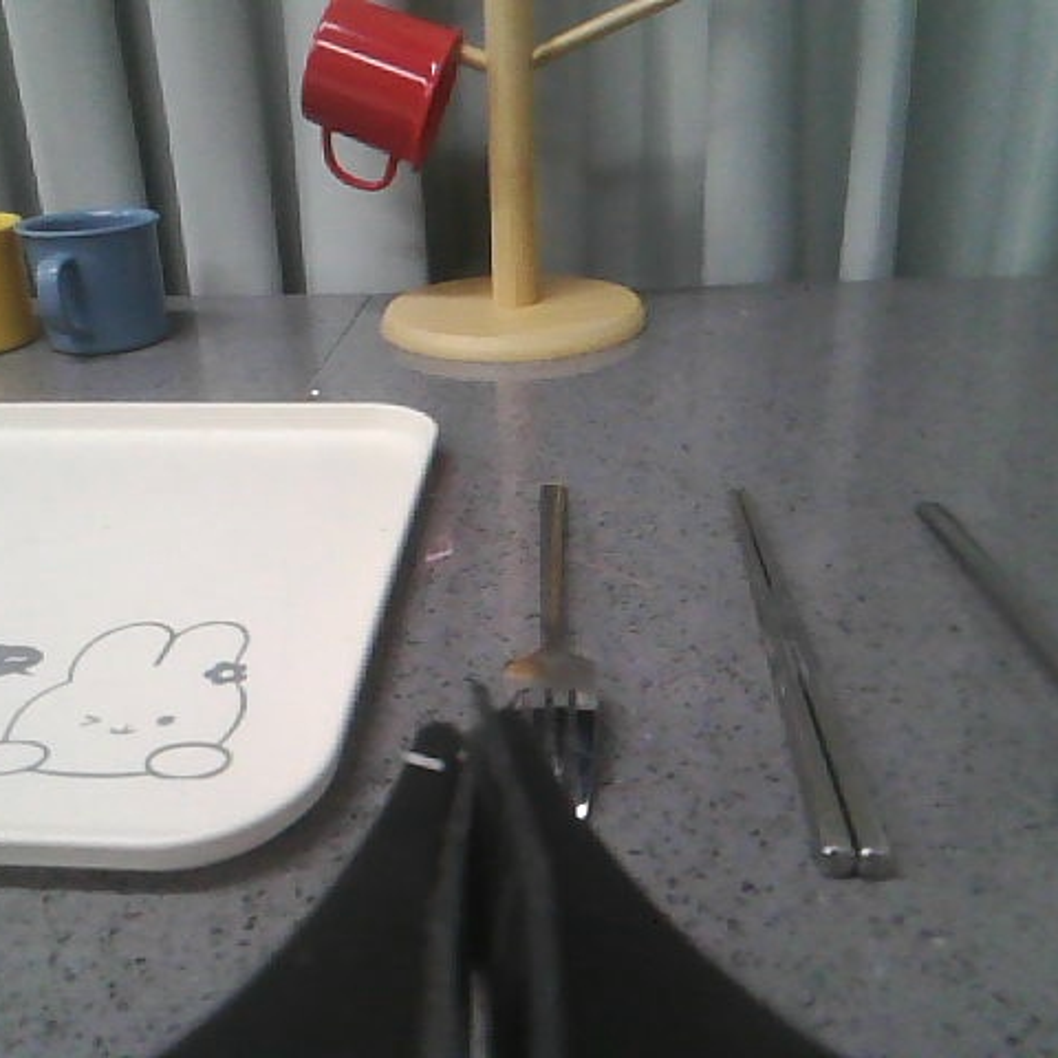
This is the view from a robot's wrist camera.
Query: Quick one: is the blue cup at pixel <93, 258> under 6.1 inches wide? (Y/N)
Result: Y
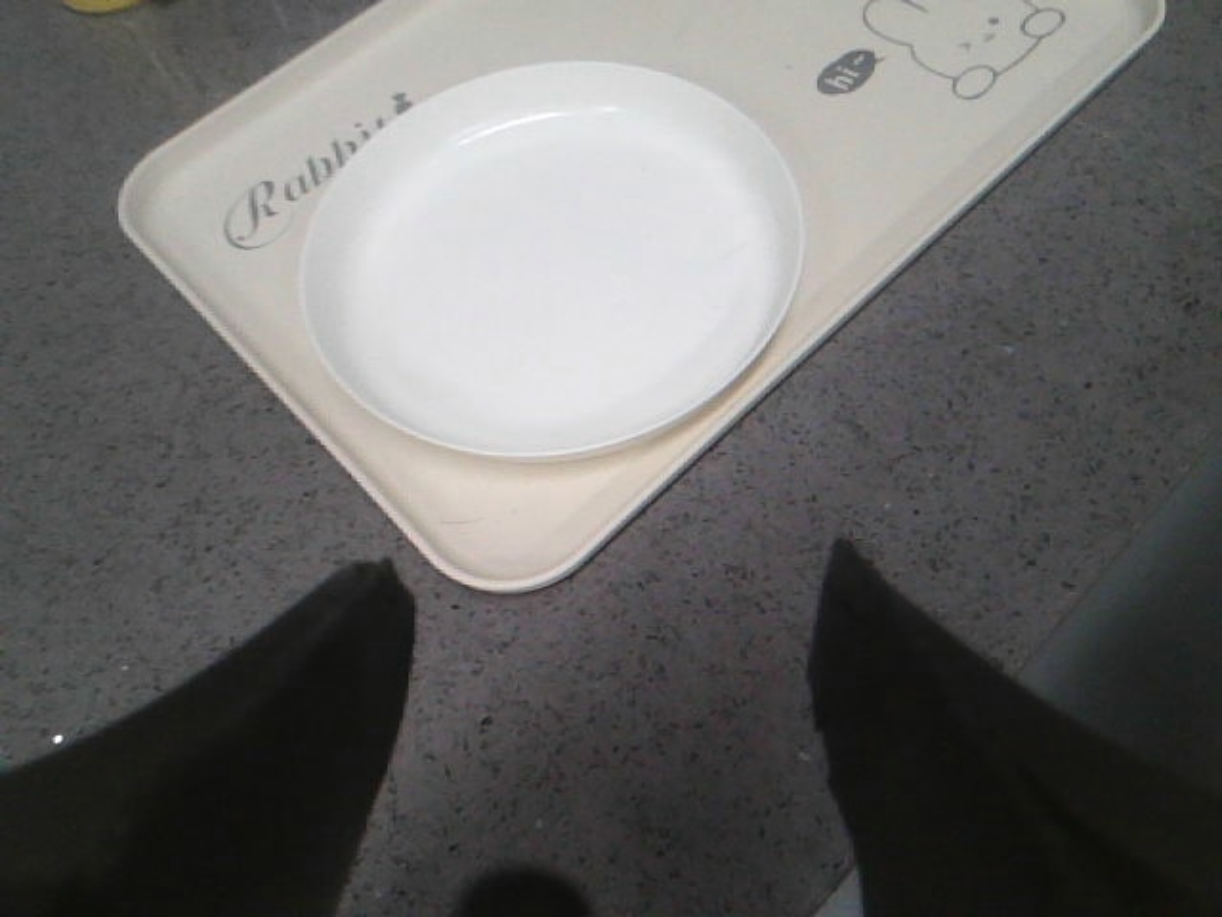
Query: Quick one: is the round white plate at pixel <554, 258> under 10 inches wide? (Y/N)
Result: Y
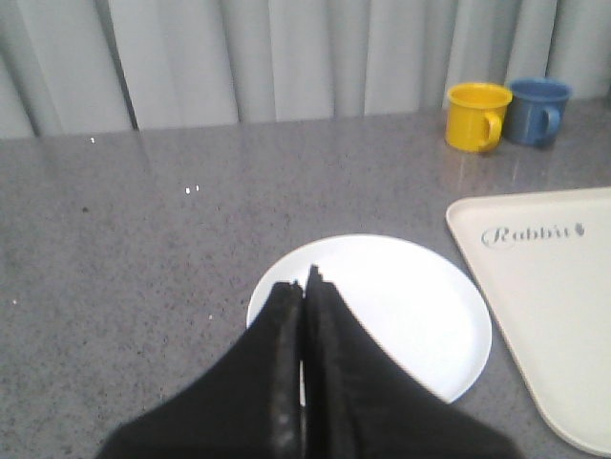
Query: Quick one: is the yellow cup at pixel <478, 104> under 2.1 inches wide? (Y/N)
Result: N
